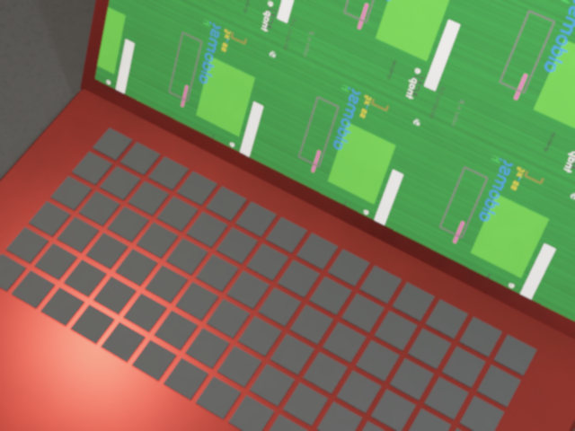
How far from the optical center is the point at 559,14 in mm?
464

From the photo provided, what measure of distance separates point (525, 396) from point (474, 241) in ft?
0.262

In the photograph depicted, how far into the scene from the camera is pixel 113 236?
55.3 cm

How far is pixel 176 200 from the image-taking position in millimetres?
564

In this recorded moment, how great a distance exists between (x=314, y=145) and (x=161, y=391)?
149mm

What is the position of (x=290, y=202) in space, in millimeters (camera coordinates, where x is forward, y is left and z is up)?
(564, -2, 7)

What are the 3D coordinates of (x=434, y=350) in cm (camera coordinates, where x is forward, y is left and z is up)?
(51.8, -7.3, -6.7)

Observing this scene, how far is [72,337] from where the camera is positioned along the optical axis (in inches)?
20.61

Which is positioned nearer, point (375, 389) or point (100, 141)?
point (375, 389)

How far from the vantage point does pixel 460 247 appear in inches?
20.91

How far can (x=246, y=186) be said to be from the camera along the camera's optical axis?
0.570m

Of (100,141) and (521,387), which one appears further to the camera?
(100,141)

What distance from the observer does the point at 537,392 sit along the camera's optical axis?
1.664 feet

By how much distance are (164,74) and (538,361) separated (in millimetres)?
251

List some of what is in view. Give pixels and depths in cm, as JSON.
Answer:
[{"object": "laptop", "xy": [299, 223], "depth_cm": 55.7}]

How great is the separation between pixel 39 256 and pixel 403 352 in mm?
196

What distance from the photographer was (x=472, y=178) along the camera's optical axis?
0.514 metres
